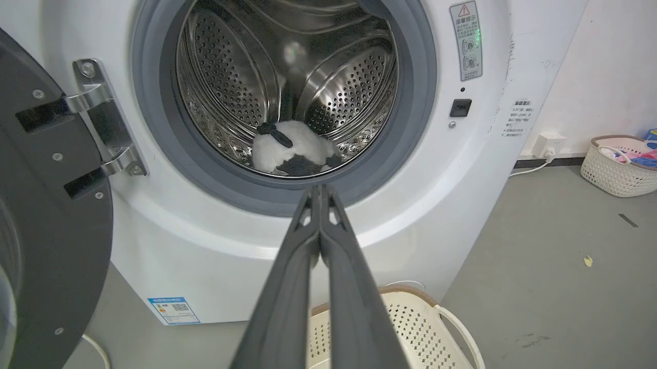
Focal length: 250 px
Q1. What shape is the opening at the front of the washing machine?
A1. Round

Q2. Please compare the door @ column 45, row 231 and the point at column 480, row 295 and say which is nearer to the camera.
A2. the door @ column 45, row 231

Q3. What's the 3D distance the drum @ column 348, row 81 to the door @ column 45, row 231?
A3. about 0.638 m

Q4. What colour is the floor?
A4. The floor is grey.

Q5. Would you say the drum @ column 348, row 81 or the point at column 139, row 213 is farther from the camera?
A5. the drum @ column 348, row 81

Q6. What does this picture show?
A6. A dark gripper points toward an open front-loading washing machine with a black and white soft item inside, and there are baskets on the floor nearby.

